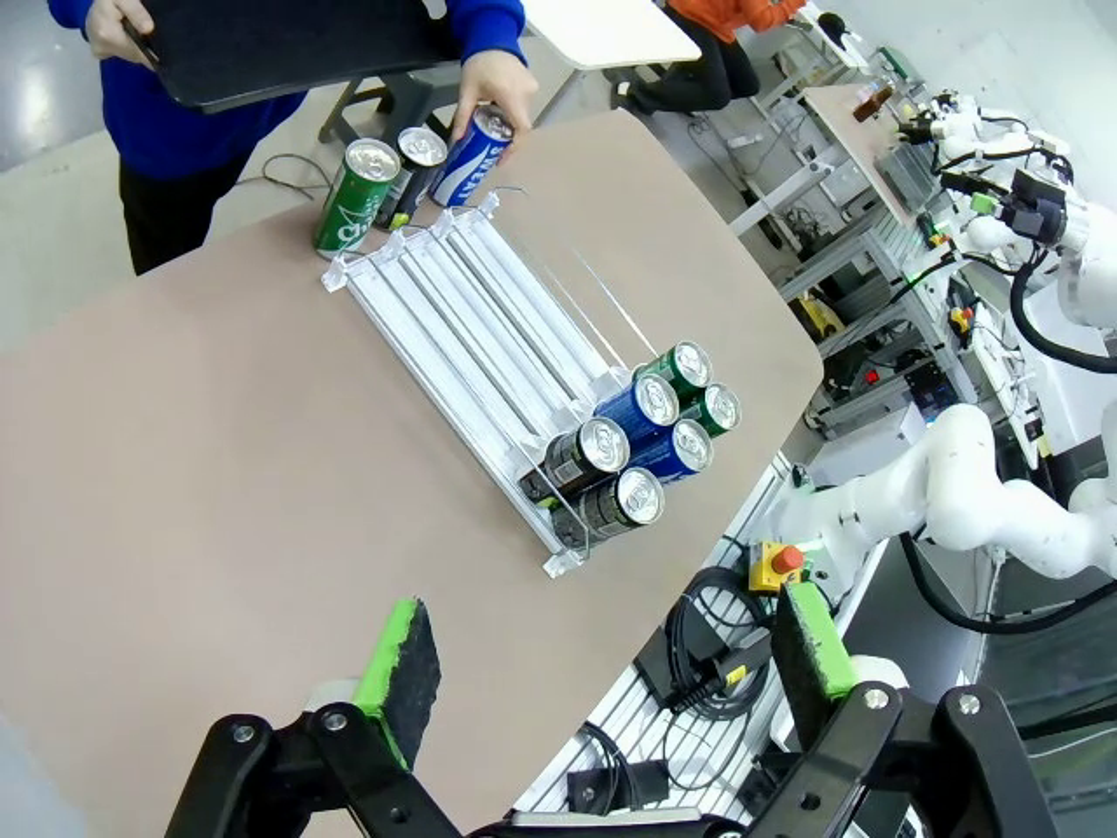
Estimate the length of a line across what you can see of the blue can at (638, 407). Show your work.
Actual span ≈ 5.1 cm
Opposite edges: (625, 390), (659, 435)
Span in the image = √((659 - 625)² + (435 - 390)²) = 56 px
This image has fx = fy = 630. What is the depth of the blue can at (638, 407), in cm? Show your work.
Depth = focal length · actual span / span in the image = 630 · 5.1 / 56 = 57.4 cm
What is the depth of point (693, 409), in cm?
63.2
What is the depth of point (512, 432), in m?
0.648
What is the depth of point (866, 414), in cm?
242.1
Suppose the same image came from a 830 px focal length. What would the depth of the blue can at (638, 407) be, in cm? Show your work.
Depth = focal length · actual span / span in the image = 830 · 5.1 / 56 = 75.6 cm
